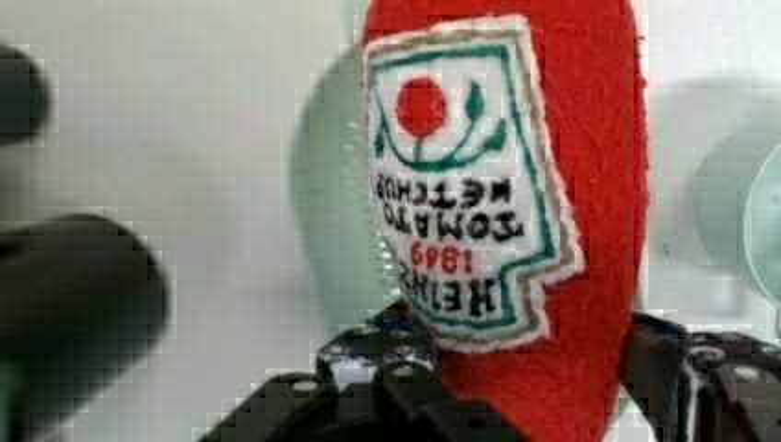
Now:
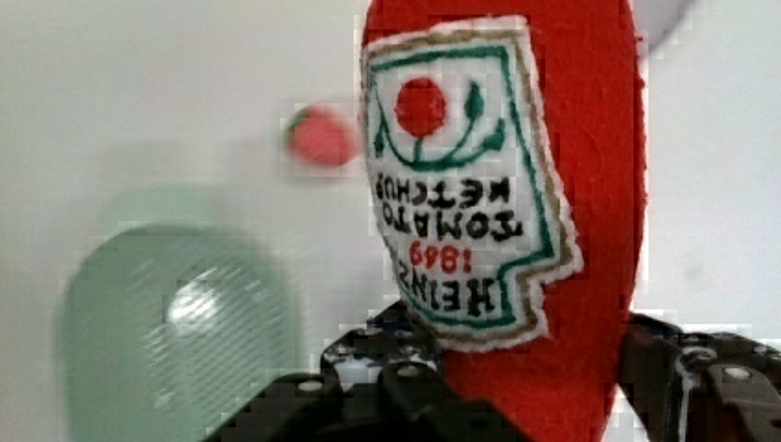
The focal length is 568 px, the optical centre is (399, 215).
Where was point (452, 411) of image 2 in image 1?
on the gripper
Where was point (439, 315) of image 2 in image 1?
moved
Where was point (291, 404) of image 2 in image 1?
on the gripper
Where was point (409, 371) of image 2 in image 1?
on the gripper
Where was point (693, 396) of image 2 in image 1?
on the gripper
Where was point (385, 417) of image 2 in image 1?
on the gripper
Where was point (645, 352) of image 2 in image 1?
on the gripper
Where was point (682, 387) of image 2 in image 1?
on the gripper
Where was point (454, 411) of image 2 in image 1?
on the gripper
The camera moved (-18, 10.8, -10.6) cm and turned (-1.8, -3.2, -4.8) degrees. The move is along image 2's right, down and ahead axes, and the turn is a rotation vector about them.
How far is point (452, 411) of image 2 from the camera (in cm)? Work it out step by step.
Match in image 1: it moves with the camera, so can't triangulate
Estimated depth: about 8.8 cm
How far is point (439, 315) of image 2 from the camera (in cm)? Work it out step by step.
Match in image 1: it moved, so can't triangulate
Estimated depth: about 13.5 cm
